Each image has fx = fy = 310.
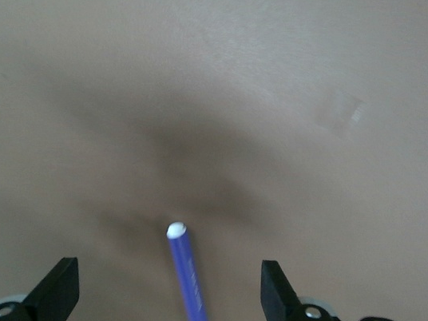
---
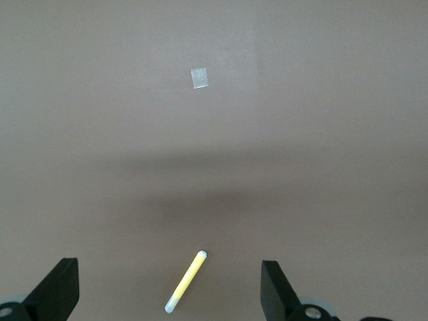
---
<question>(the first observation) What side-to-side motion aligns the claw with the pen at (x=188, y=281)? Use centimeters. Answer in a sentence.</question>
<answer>The left/right gap between the gripper fingers and the pen at (x=188, y=281) measures 0.9 centimetres to the right.</answer>
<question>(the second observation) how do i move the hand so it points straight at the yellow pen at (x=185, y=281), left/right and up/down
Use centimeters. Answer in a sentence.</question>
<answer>The end effector points straight at the yellow pen at (x=185, y=281) after shifting 0.2 centimetres to the right and 20.4 centimetres down.</answer>
